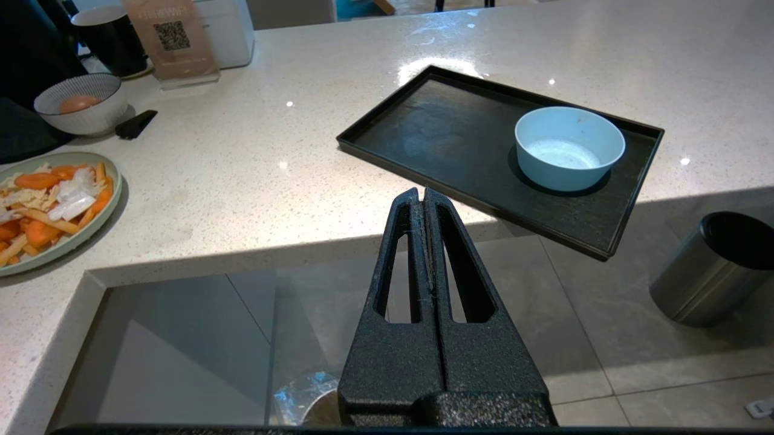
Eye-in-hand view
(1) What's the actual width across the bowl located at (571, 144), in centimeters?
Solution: My estimate is 12.0 centimeters.
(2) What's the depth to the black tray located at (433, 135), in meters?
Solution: Somewhere near 0.548 meters.
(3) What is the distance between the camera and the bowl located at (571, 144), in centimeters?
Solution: Its depth is about 50.2 centimeters.
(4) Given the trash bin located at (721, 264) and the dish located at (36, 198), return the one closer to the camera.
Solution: The dish is the nearer one.
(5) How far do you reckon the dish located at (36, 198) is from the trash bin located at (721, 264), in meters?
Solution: Roughly 1.433 meters in a straight line.
